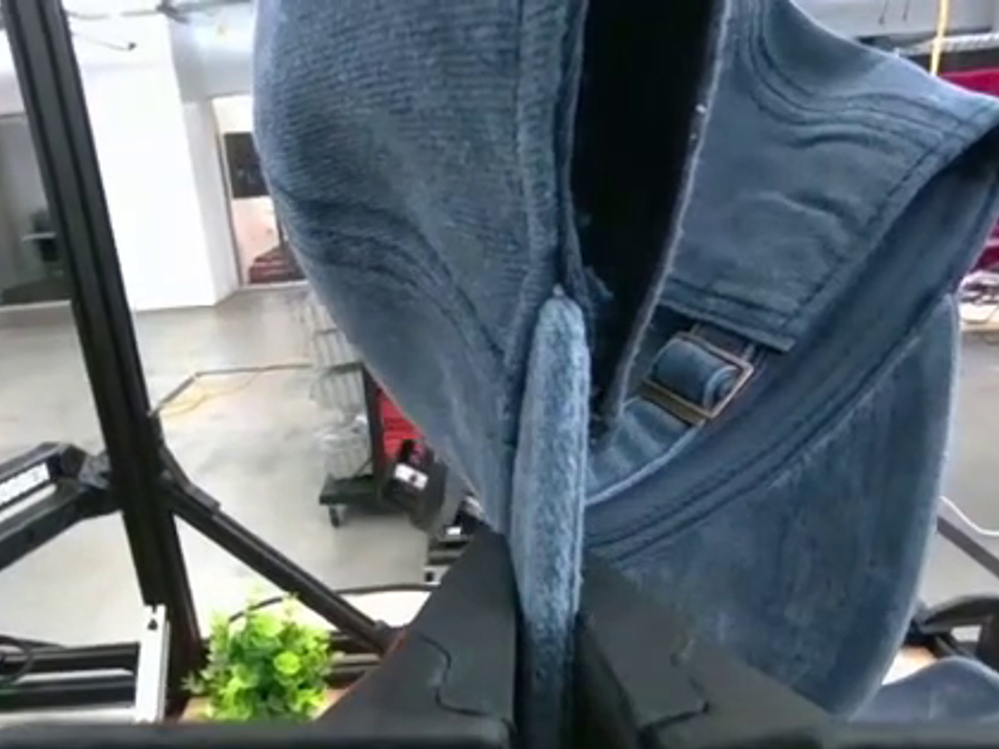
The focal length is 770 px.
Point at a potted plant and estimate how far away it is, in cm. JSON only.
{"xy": [263, 681], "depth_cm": 59.2}
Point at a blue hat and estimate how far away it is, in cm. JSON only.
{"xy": [554, 203], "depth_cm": 8.5}
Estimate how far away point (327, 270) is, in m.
0.117
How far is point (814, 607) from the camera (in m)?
0.156
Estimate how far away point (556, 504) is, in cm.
8.4
